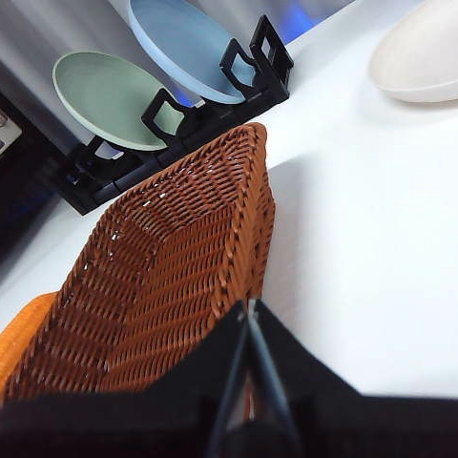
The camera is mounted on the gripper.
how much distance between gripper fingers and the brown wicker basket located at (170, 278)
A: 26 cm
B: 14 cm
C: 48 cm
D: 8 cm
A
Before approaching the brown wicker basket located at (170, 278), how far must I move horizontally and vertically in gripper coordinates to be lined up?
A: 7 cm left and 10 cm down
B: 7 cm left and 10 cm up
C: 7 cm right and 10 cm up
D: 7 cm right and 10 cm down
A
